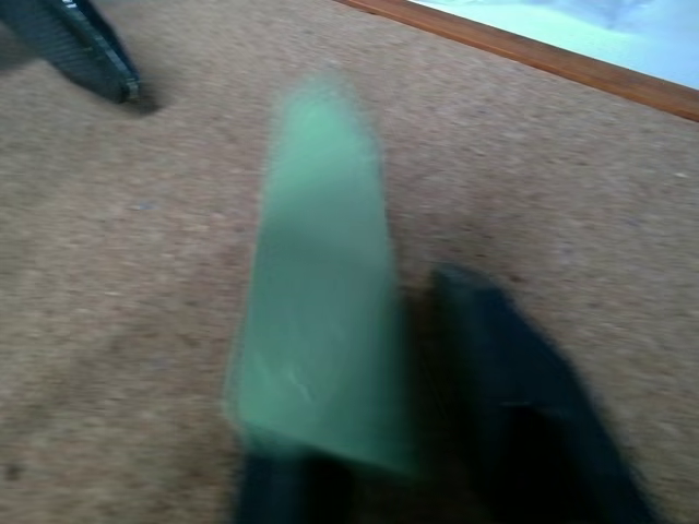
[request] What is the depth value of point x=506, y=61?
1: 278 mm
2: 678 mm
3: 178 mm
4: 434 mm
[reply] 3: 178 mm
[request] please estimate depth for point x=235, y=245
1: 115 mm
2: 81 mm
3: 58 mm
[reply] 1: 115 mm
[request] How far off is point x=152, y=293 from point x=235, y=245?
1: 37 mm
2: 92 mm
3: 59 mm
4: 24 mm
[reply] 4: 24 mm
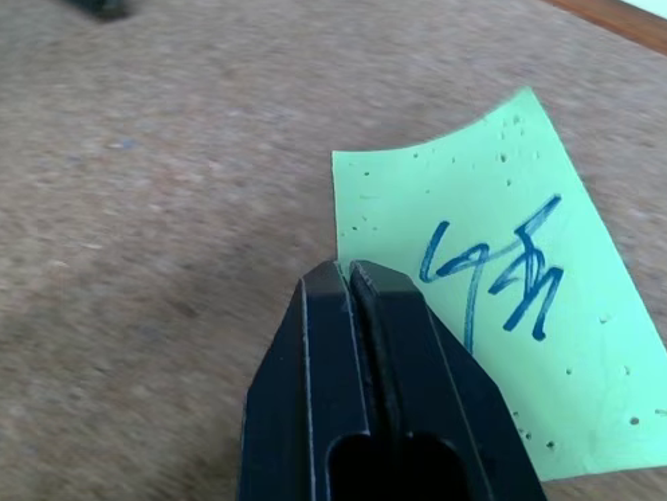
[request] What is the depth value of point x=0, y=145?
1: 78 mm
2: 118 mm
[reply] 2: 118 mm
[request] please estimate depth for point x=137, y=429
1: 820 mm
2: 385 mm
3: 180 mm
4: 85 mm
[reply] 4: 85 mm
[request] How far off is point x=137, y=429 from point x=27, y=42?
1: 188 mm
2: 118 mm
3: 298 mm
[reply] 2: 118 mm
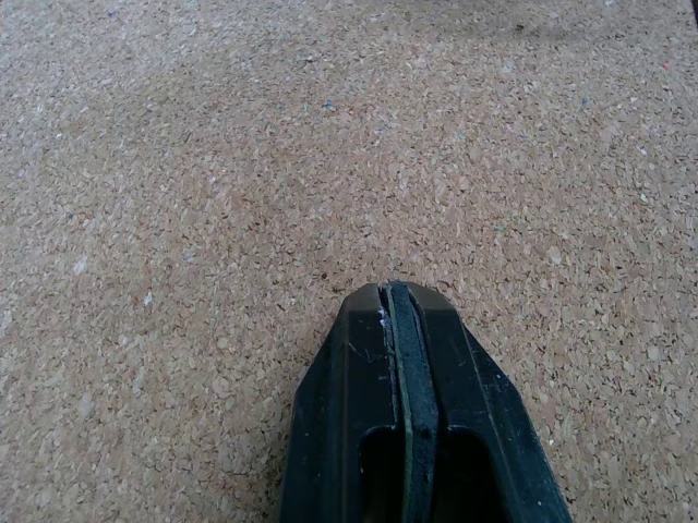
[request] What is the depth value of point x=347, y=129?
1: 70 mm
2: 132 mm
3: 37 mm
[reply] 2: 132 mm
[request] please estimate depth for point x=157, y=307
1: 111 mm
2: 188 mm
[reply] 1: 111 mm
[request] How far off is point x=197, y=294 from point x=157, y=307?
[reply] 11 mm
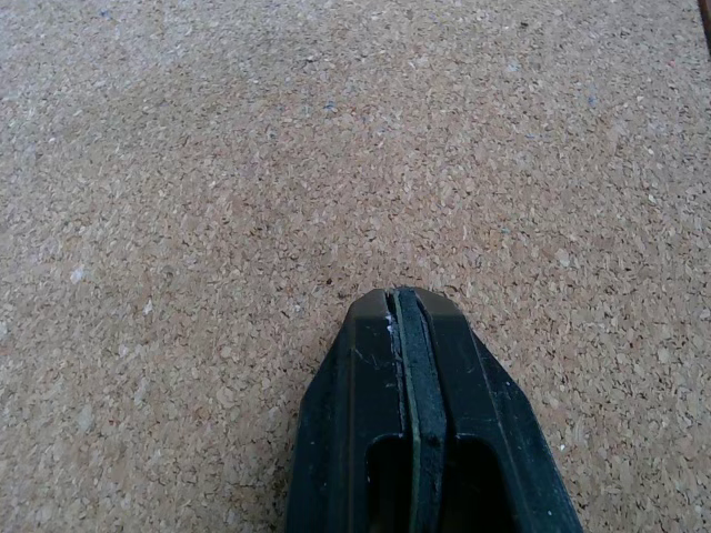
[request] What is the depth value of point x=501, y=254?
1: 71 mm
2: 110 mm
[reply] 2: 110 mm
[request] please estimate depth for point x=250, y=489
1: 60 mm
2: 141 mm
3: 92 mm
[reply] 3: 92 mm
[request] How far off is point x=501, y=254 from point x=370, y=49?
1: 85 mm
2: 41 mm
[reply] 1: 85 mm
